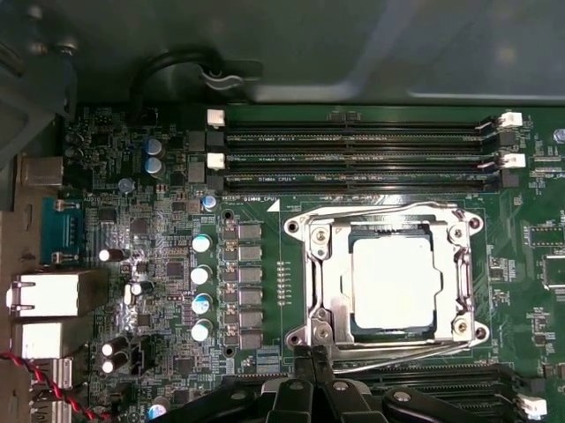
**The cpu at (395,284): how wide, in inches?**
approximately 1.7 in

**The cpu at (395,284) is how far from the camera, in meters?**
approximately 0.168 m

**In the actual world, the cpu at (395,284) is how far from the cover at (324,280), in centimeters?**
approximately 3.4 cm

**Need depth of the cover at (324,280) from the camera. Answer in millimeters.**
approximately 168 mm

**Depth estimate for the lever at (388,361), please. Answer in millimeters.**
approximately 171 mm

